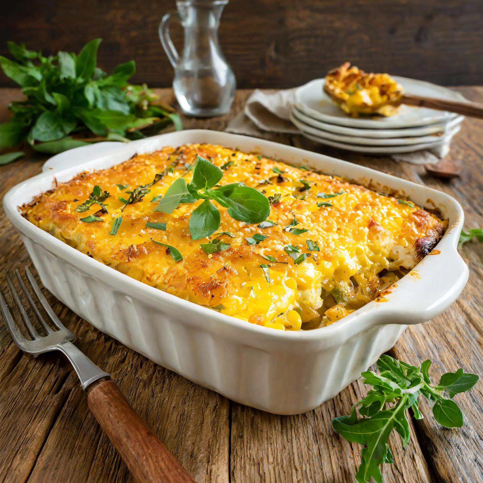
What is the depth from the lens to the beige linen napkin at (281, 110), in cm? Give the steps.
Edges: (244, 107), (450, 142)
True span parallel to the image plane ≈ 30.1 cm
Span in pixels = √((450 − 244)² + (142 − 107)²) = 209 px
Focal length ≈ 910 px
Distance = focal length × true span / span in pixels = 910 × 30.1 / 209 = 131.1 cm
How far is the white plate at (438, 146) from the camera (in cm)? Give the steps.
Edges: (304, 136), (460, 129)
True span parallel to the image plane ≈ 20.6 cm
Span in pixels = √((460 − 304)² + (136 − 129)²) = 156 px
Distance = focal length × true span / span in pixels = 910 × 20.6 / 156 = 120.2 cm
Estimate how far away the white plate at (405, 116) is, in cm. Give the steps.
Edges: (294, 104), (465, 99)
True span parallel to the image plane ≈ 23.5 cm
Span in pixels = √((465 − 294)² + (104 − 99)²) = 171 px
Distance = focal length × true span / span in pixels = 910 × 23.5 / 171 = 125.1 cm
